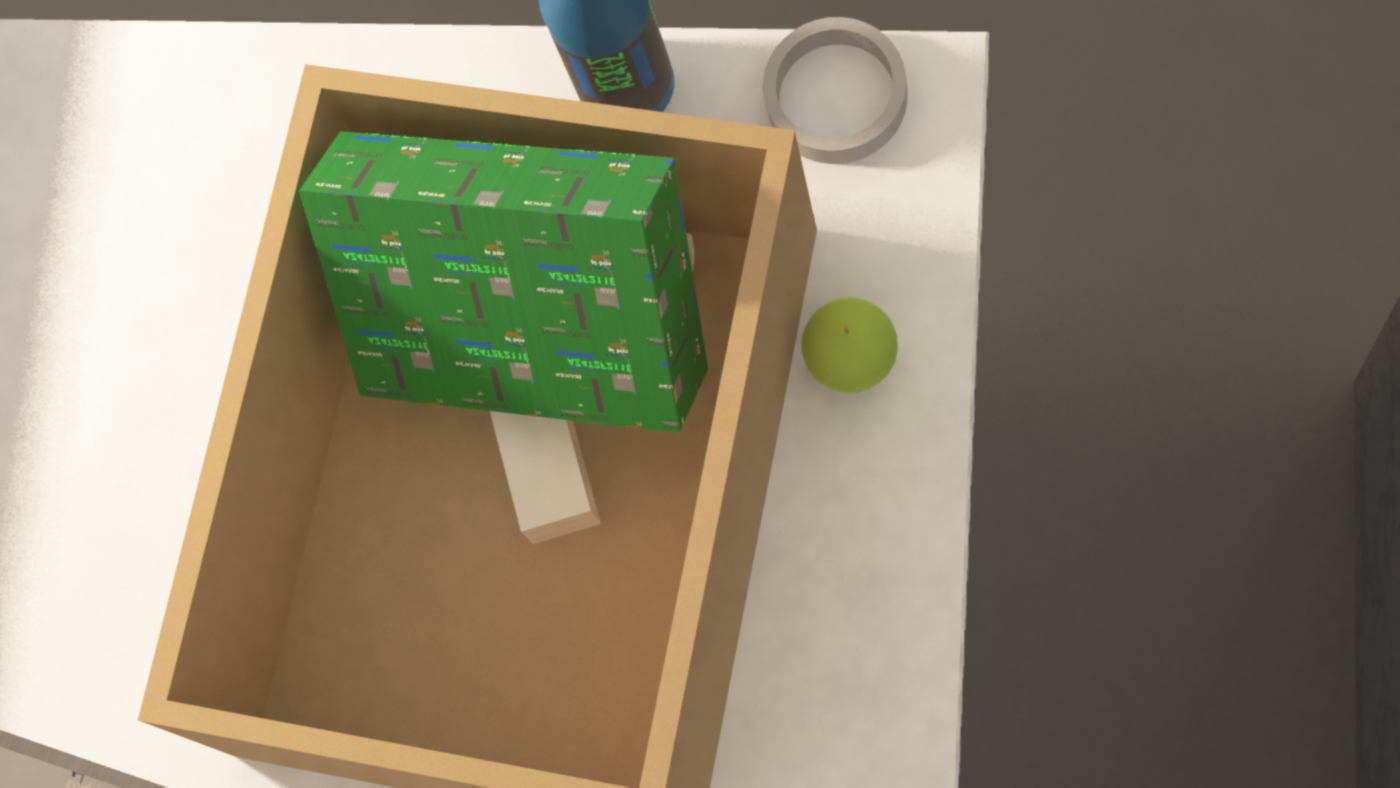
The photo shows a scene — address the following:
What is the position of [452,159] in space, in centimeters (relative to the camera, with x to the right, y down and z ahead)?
(-14.4, -13.6, 133.6)

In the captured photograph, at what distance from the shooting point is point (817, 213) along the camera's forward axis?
1.50 m

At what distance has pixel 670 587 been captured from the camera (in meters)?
1.44

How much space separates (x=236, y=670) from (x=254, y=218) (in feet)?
1.07

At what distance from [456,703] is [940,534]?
0.32m

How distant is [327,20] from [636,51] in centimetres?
115.6

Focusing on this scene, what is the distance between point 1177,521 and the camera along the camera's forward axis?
2.25 metres

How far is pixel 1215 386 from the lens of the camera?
2276mm

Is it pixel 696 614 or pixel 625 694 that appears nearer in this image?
pixel 696 614

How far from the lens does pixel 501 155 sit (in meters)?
1.33

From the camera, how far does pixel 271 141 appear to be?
1.56m

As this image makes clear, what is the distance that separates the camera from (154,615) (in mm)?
1478

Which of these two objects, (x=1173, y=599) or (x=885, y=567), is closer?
(x=885, y=567)

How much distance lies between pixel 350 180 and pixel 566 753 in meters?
0.38

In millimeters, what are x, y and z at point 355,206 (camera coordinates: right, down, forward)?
(-199, -108, 1327)

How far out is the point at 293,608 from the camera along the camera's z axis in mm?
1465

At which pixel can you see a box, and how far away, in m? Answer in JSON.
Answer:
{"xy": [510, 278], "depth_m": 1.328}
